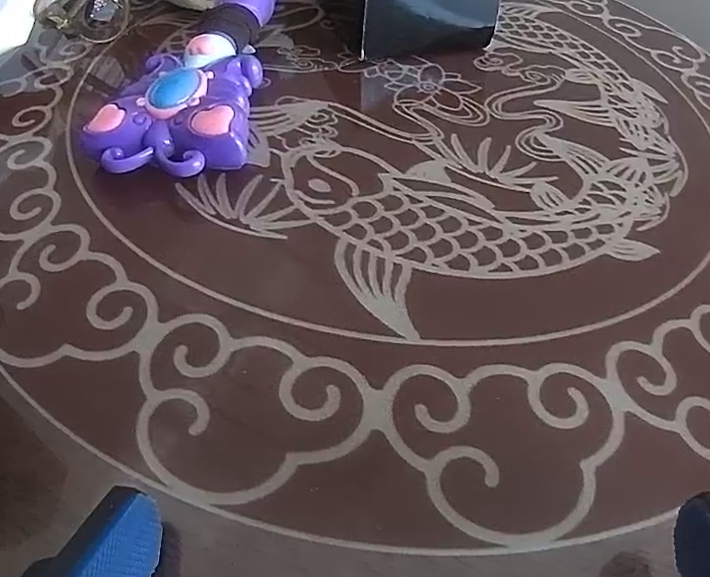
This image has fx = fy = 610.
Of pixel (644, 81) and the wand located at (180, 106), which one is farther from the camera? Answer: Pixel (644, 81).
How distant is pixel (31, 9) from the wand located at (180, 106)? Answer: Roughly 10.2 cm.
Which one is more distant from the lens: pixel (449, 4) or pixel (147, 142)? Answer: Pixel (449, 4).
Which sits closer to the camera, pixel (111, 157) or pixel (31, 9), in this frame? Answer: Pixel (111, 157).
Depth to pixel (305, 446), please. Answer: Roughly 12.7 cm.
